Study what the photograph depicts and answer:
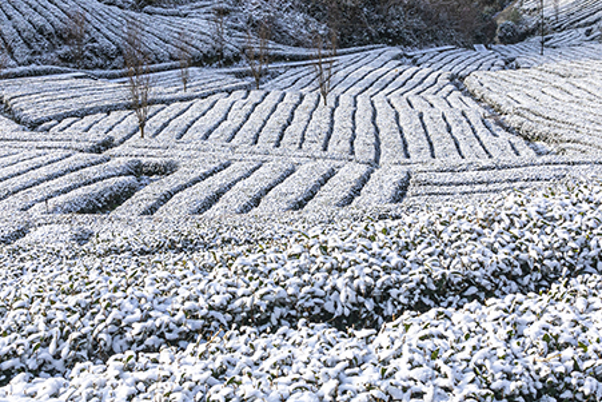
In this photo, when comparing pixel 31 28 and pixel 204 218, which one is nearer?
pixel 204 218

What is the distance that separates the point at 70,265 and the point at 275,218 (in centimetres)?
519

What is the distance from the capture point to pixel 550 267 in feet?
32.1

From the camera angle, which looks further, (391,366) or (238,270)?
(238,270)

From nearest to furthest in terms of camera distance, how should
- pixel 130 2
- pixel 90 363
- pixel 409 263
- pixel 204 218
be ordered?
pixel 90 363, pixel 409 263, pixel 204 218, pixel 130 2

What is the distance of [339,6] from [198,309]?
43.1m

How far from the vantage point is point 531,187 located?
16.9 m

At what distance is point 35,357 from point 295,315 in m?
3.27

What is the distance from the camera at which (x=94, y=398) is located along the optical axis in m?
6.91

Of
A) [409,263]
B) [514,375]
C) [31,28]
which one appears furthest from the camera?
[31,28]

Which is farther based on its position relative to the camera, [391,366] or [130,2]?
[130,2]

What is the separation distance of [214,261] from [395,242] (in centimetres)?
286

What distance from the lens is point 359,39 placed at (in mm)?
49392

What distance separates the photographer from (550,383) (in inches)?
270

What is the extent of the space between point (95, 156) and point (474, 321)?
15.6 meters

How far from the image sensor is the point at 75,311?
29.9 feet

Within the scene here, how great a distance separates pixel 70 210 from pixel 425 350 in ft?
39.2

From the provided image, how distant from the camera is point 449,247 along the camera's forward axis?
10155 mm

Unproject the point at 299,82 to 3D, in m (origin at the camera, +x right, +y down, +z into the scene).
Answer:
(-0.03, -6.47, 35.38)

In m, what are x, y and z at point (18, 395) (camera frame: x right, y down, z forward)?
(-2.87, 1.95, 7.18)

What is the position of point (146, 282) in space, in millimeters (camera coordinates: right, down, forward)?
(-2187, 1123, 9766)

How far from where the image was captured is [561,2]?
2342 inches

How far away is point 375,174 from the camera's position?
62.3 ft
